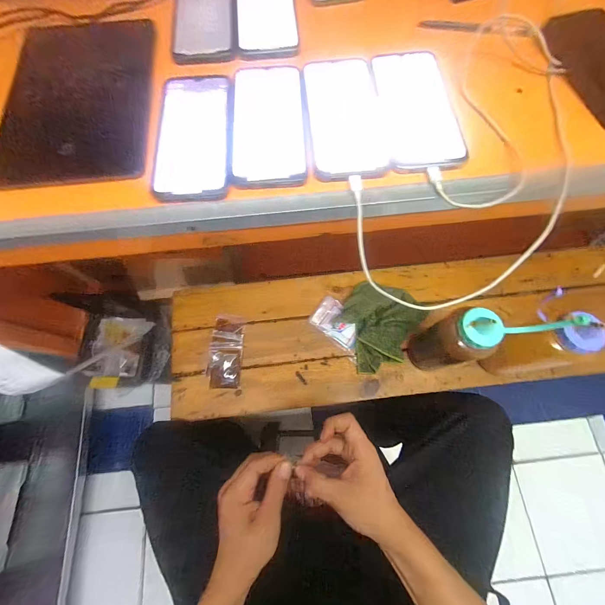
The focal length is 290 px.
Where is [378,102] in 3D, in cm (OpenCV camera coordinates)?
(8.7, -22.9, 32.8)

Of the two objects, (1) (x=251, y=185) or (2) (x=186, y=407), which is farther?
(2) (x=186, y=407)

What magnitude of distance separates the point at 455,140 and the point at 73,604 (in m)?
1.400

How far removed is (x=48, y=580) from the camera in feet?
2.775

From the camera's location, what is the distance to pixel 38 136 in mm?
345

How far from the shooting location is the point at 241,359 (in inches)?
24.29

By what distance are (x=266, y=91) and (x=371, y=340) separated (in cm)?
45.5

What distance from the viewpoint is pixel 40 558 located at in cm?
84.4

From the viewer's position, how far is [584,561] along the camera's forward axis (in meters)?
0.943

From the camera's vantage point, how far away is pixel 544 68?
1.082 ft

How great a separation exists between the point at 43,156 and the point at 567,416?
1.593m

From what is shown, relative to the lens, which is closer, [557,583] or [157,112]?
[157,112]

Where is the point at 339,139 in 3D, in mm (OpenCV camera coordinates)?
(41, -177, 312)

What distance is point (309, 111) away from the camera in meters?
0.319

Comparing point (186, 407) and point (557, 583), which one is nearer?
point (186, 407)

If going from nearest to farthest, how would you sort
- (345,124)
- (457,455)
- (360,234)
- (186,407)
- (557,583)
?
(360,234)
(345,124)
(457,455)
(186,407)
(557,583)

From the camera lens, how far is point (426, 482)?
524 mm

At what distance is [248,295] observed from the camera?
25.70 inches

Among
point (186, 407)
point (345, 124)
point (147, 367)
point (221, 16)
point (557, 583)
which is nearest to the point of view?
point (345, 124)

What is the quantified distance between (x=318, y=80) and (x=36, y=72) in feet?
1.137

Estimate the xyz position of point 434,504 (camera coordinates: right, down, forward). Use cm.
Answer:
(23.2, 35.6, 50.3)

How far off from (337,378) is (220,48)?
1.877 ft

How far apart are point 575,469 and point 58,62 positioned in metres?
1.655
